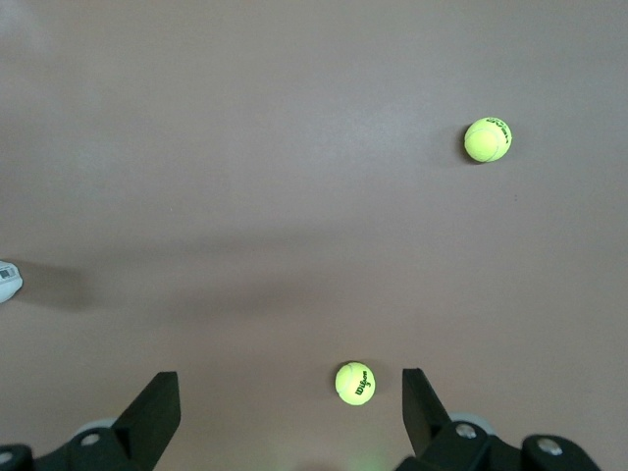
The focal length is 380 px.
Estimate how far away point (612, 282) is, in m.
0.650
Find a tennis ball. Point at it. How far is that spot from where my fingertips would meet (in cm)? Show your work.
Where the fingertips would meet: at (291, 375), depth ≈ 16.4 cm
Tennis ball: at (487, 136), depth ≈ 56.6 cm
Ahead = object depth − fingertip depth = 56.6 − 16.4 = 40.2 cm
Right of the fingertips ≈ 26.7 cm
Down from the fingertips ≈ -21.0 cm
Total distance = √(ahead² + right² + down²) = √(40.2² + 26.7² + (-21.0)²) = 52.6 cm
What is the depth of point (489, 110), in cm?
60.9
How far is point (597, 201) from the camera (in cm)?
62.8
